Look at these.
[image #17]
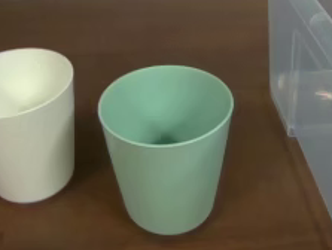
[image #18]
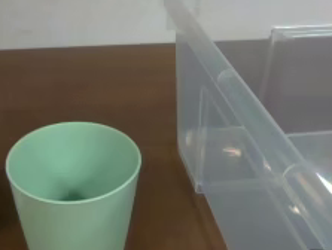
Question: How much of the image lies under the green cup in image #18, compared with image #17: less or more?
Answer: Less.

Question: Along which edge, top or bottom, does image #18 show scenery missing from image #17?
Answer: Top.

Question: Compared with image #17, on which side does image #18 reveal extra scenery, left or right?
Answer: Right.

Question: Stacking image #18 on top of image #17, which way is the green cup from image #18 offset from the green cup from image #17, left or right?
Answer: Left.

